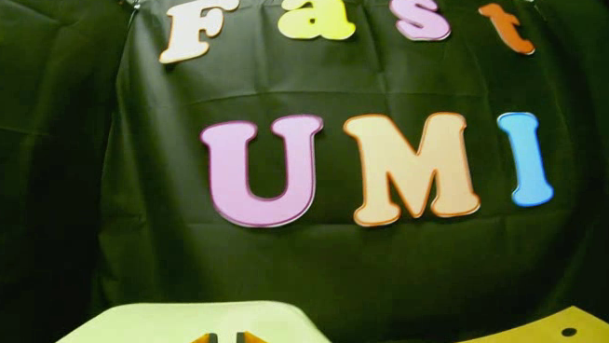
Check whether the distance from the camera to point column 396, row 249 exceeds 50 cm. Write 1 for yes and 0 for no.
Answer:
1
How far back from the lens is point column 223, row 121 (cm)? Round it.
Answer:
The depth is 73 cm.
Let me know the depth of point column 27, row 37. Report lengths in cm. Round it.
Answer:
Roughly 39 cm.
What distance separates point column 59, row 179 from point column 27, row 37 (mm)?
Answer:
Approximately 427 mm.
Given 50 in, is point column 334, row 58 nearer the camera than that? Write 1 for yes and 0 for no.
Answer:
1
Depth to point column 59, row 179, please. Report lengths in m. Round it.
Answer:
The depth is 0.52 m.
